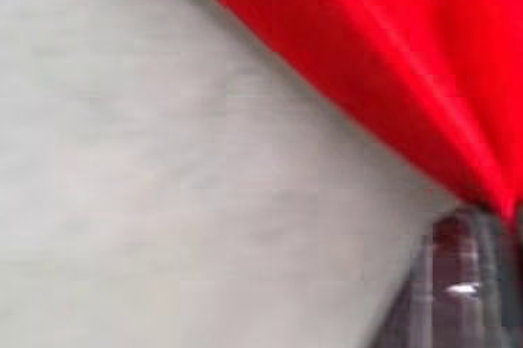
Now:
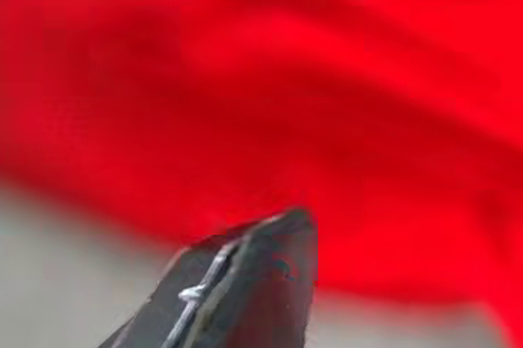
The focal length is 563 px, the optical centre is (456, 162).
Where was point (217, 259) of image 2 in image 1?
on the gripper
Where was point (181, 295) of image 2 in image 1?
on the gripper
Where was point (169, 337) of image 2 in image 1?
on the gripper
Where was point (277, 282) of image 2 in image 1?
on the gripper
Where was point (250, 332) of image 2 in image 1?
on the gripper
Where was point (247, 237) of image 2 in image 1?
on the gripper
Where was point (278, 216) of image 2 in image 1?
on the gripper
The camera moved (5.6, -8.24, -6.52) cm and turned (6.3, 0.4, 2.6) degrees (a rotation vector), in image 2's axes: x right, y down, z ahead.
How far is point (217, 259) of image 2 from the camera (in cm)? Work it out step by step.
In image 1: it moves with the camera, so can't triangulate
Depth ≈ 7.2 cm
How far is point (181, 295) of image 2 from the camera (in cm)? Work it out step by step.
In image 1: it moves with the camera, so can't triangulate
Depth ≈ 6.6 cm
